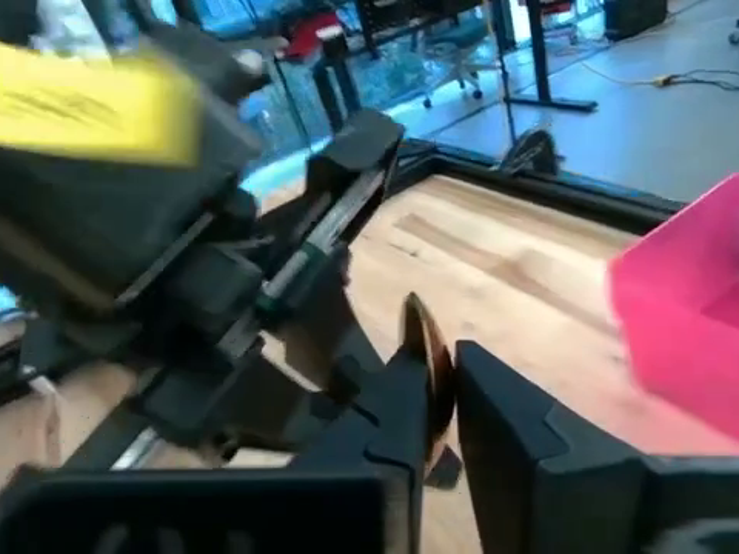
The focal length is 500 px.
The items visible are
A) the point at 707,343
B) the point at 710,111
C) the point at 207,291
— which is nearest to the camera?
the point at 207,291

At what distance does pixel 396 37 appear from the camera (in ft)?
6.84

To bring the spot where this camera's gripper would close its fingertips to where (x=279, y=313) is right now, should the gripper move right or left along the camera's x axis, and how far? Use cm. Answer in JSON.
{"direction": "left", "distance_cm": 4.2}

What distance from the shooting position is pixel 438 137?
3114mm

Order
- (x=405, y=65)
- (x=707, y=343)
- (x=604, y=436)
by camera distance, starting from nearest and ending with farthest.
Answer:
(x=604, y=436) < (x=707, y=343) < (x=405, y=65)

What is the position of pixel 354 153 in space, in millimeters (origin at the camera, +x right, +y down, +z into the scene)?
(-5, -41, 167)

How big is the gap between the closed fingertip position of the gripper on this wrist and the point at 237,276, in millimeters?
64

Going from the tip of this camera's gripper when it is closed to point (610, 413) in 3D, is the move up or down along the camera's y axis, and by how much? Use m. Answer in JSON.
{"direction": "down", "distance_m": 0.050}

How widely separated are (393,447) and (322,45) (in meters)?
2.30

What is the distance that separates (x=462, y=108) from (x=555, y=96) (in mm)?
616

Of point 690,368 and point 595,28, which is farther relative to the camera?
point 595,28

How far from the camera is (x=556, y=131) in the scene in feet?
9.05

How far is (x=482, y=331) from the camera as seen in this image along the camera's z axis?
0.32 m

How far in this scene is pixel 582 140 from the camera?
8.417ft

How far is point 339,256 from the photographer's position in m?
0.16

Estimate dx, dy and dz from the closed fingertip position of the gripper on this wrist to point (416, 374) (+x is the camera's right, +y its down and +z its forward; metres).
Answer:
(-0.008, -0.002, -0.023)

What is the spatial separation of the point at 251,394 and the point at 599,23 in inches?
187.81

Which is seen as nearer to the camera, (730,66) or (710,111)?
(710,111)

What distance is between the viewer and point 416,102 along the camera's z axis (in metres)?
3.65

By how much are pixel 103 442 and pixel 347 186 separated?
0.10 meters

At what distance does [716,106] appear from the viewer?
2.41 metres

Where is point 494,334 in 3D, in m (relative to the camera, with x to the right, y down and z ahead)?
(0.080, 0.037, 0.313)

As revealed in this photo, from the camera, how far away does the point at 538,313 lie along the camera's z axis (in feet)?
1.04

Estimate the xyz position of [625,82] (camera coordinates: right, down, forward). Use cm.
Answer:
(161.5, -122.7, 304.9)

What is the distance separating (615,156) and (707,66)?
1.22 m

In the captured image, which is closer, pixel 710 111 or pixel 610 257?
pixel 610 257

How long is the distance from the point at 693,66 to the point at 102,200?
12.161 ft
